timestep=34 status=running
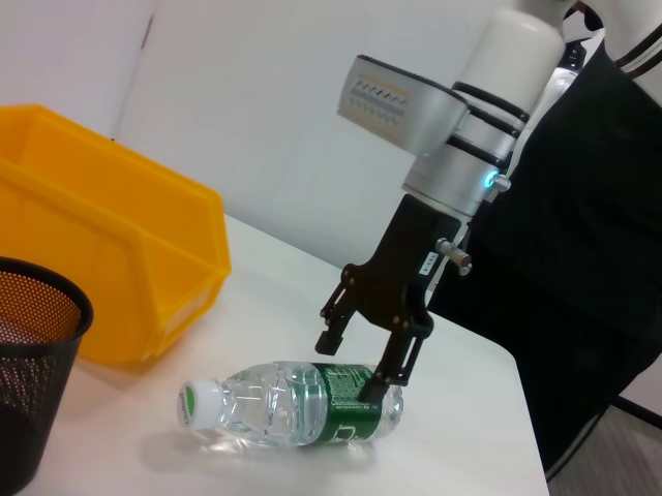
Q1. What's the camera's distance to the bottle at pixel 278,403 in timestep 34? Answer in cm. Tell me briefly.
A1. Roughly 43.6 centimetres.

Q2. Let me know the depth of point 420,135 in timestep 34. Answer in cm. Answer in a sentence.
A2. It's 35.4 centimetres away.

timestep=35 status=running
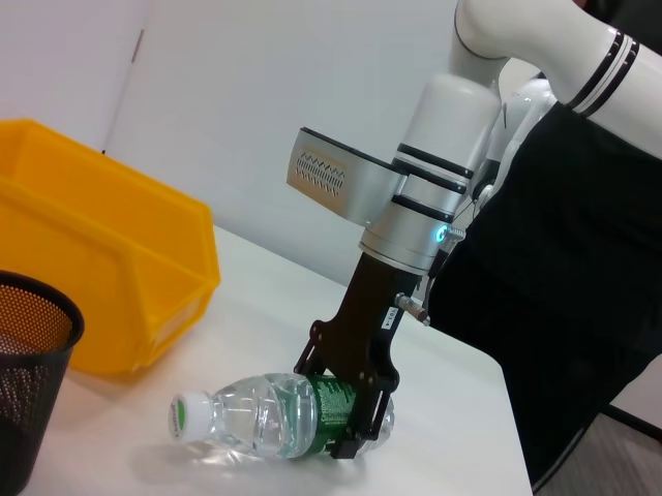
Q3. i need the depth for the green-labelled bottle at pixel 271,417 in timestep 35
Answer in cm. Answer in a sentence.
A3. I'd estimate 44.1 centimetres.

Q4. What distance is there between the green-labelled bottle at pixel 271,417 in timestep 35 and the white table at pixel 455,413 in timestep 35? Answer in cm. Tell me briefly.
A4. Approximately 27.3 centimetres.

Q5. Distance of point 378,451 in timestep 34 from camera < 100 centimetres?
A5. yes

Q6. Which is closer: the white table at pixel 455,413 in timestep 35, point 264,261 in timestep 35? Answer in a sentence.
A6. I'd say the white table at pixel 455,413 in timestep 35.

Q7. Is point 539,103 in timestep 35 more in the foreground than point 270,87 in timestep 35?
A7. no

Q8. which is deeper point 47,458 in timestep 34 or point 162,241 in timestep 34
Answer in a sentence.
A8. Point 162,241 in timestep 34 lies farther out.

